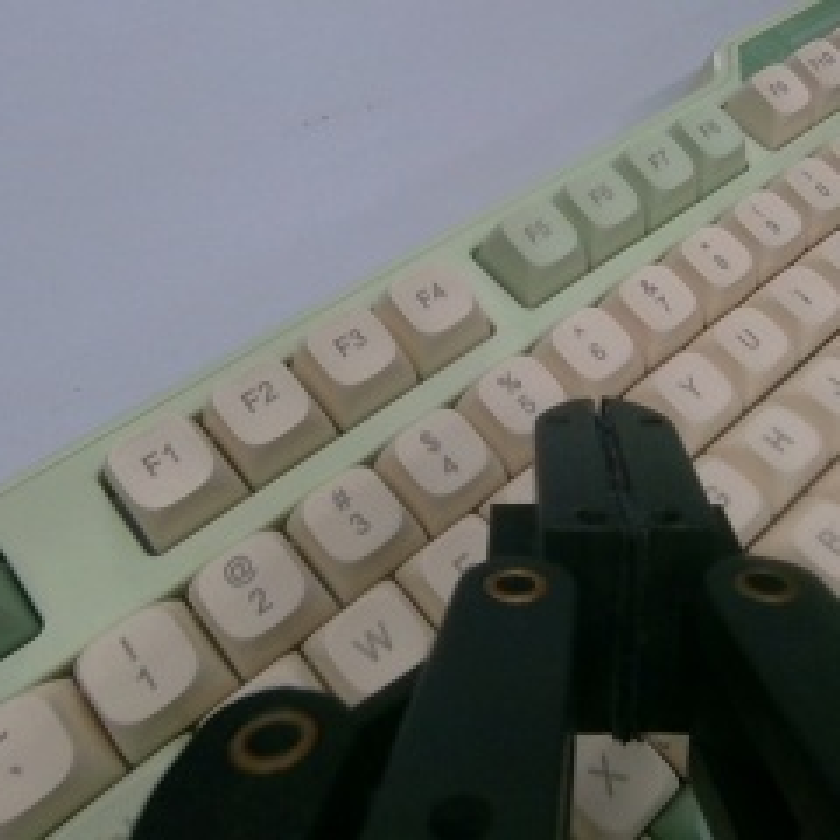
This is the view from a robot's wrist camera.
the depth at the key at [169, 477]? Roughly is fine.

12 centimetres from the camera.

